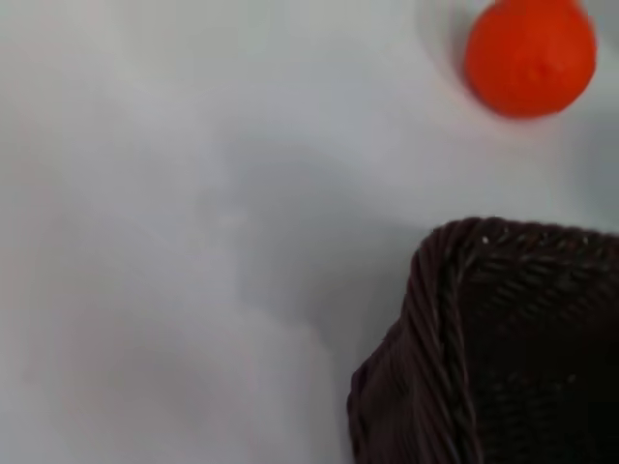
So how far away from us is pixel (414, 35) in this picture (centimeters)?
Roughly 40 centimeters.
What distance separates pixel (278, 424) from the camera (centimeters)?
Looks like 26 centimeters.
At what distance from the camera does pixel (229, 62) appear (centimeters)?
It's 34 centimeters away.
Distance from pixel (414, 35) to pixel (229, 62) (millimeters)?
Looks like 134 millimeters.
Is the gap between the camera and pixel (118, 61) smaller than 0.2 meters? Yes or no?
No.
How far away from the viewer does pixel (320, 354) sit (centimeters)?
Pixel (320, 354) sits about 28 centimeters away.
